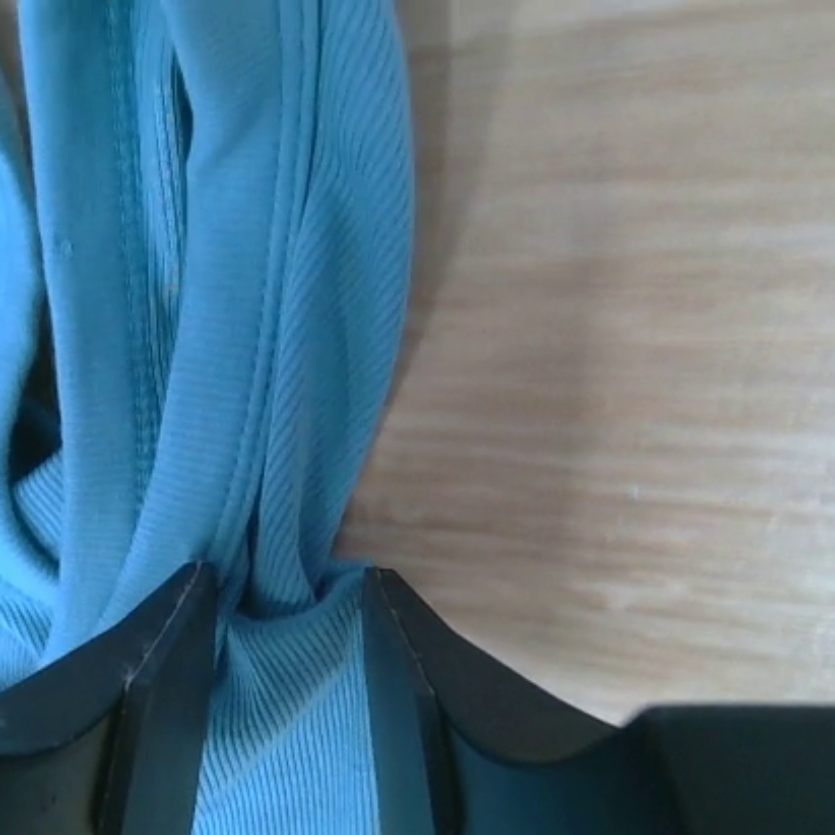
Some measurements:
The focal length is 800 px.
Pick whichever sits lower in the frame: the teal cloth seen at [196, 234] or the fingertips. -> The fingertips.
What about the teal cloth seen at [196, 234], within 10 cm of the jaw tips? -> Yes.
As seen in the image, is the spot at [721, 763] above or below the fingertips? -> Below.
